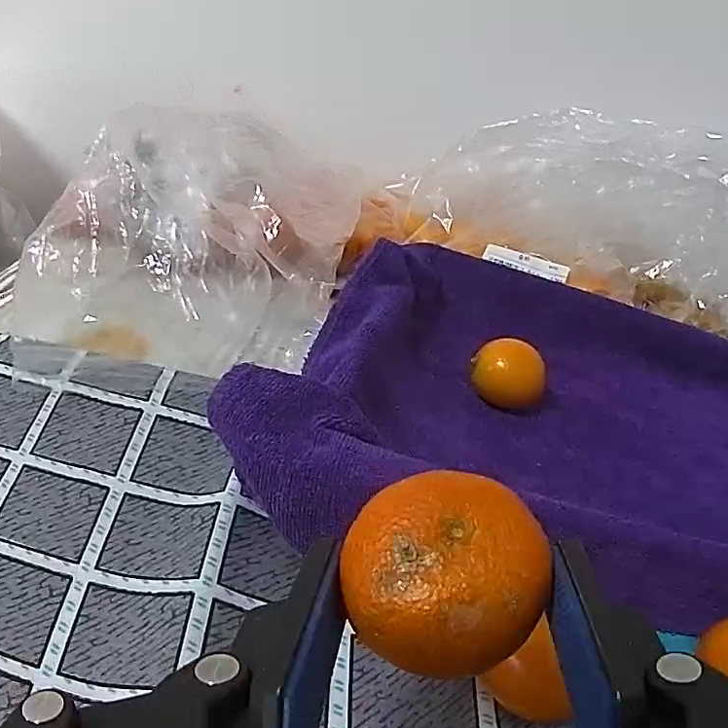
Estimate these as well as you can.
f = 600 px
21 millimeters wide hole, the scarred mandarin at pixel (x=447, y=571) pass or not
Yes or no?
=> no
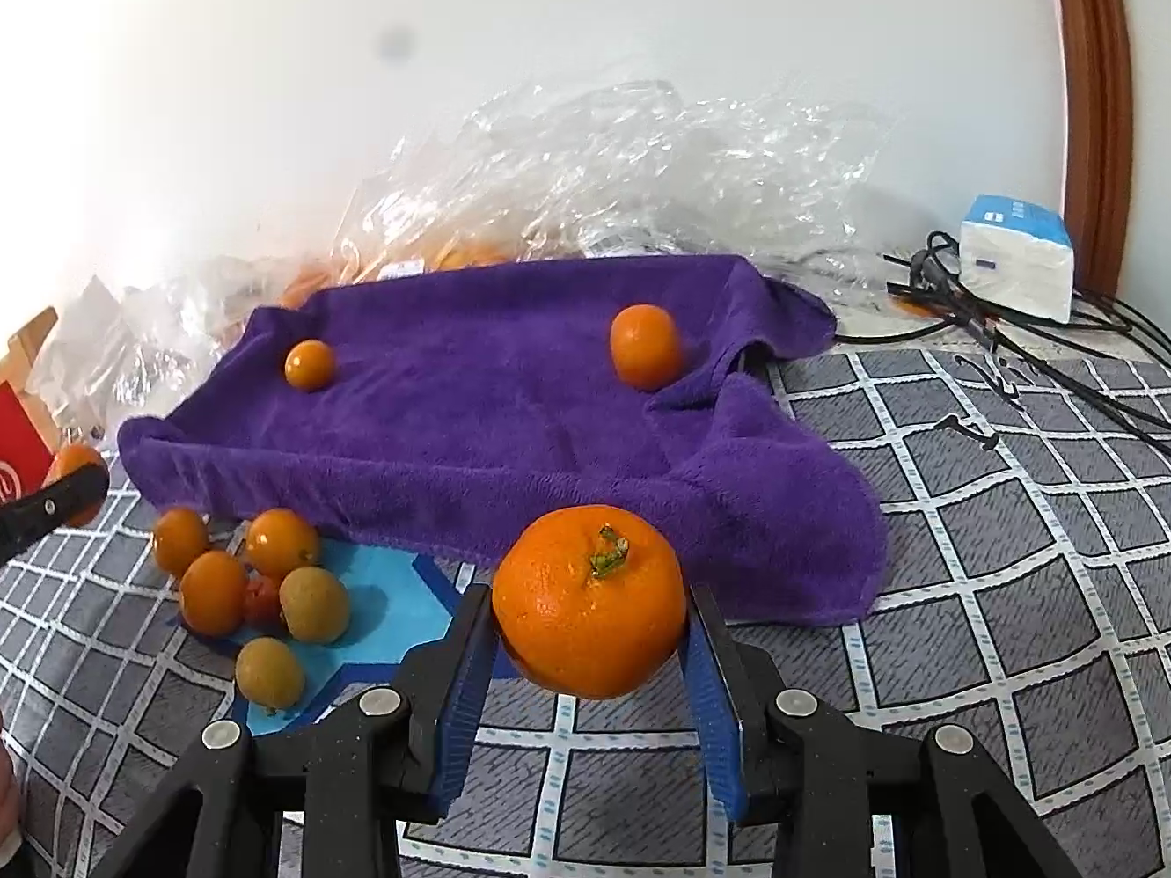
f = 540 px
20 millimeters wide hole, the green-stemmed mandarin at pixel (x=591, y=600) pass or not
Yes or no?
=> no
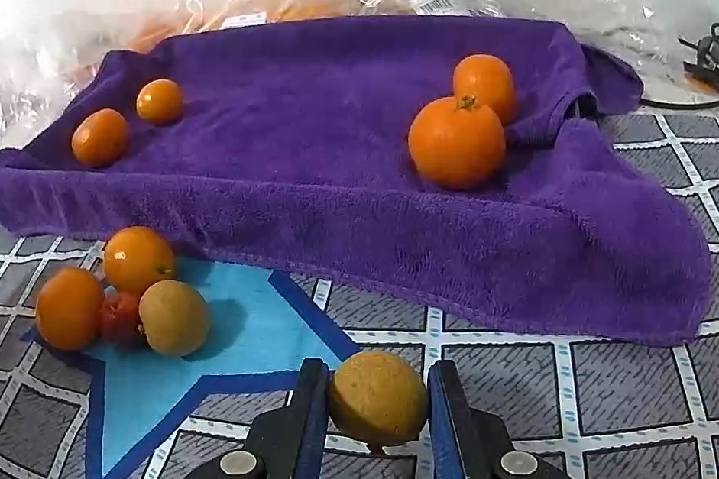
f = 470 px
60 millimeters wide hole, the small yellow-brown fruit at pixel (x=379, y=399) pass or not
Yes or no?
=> yes
